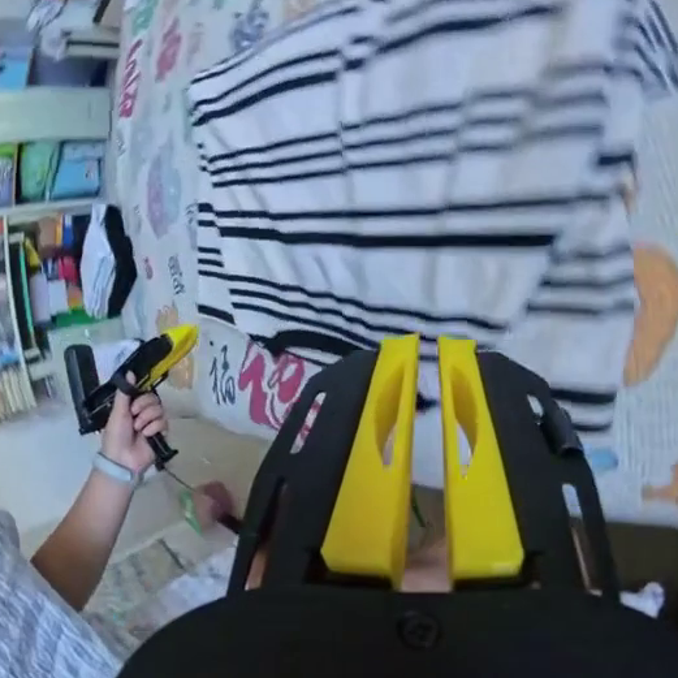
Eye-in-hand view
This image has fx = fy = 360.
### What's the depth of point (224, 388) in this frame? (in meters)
around 0.468 m

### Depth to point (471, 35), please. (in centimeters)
around 16.5 cm

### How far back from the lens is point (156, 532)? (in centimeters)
around 178.1 cm

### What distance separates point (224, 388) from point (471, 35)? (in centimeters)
around 44.6 cm

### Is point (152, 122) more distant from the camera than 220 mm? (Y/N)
Y

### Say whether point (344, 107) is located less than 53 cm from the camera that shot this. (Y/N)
Y

